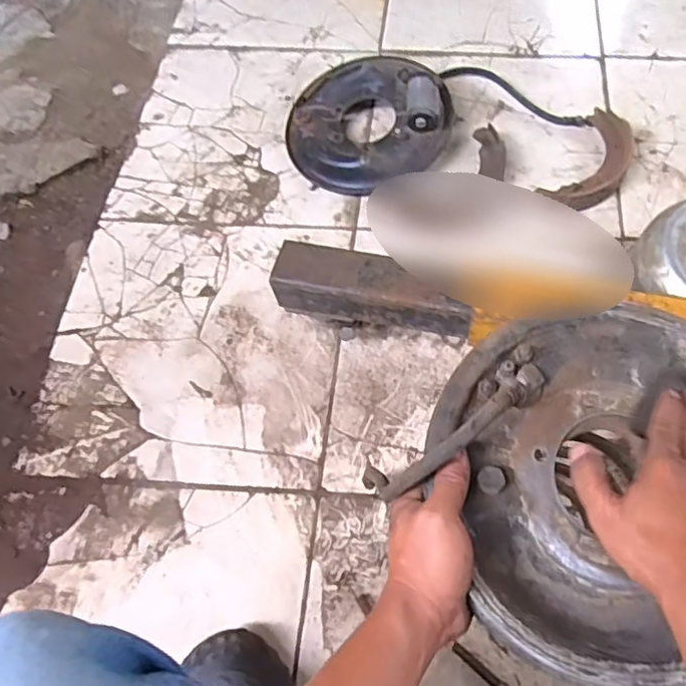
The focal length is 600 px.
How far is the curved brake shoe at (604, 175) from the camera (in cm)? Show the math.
Edges: (625, 120), (566, 205)
True size across the view ≈ 16.3 cm
Size in the image = √((625 - 566)² + (205 - 120)²) = 103 px
Distance from the camera = focal length · true size / size in the image = 600 · 16.3 / 103 = 95.0 cm
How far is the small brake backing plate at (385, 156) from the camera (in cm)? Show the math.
Edges: (285, 123), (452, 123)
True size across the view ≈ 27.0 cm
Size in the image = 452 - 285 = 167 px
Distance from the camera = focal length · true size / size in the image = 600 · 27.0 / 167 = 97.0 cm
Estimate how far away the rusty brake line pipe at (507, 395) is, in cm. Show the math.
Edges: (374, 490), (536, 365)
True size across the view ≈ 14.3 cm
Size in the image = √((536 - 374)² + (490 - 365)²) = 205 px
Distance from the camera = focal length · true size / size in the image = 600 · 14.3 / 205 = 41.9 cm
